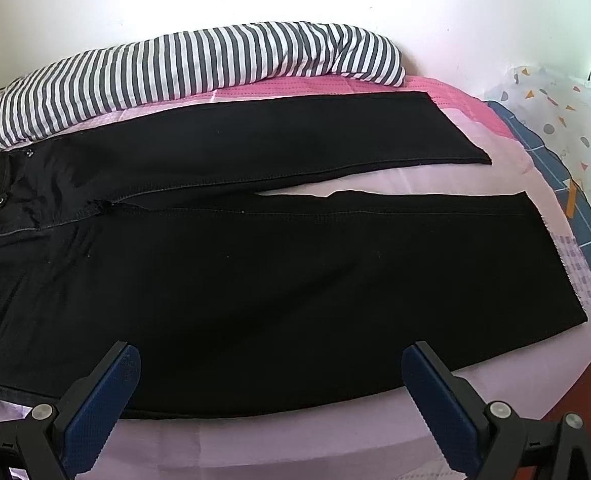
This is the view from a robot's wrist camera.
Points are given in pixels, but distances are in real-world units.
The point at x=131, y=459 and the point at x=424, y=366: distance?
Roughly 202 mm.

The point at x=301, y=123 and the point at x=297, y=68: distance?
Roughly 159 mm.

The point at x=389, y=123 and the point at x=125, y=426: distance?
Roughly 468 mm.

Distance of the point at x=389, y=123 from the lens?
Roughly 418 mm.

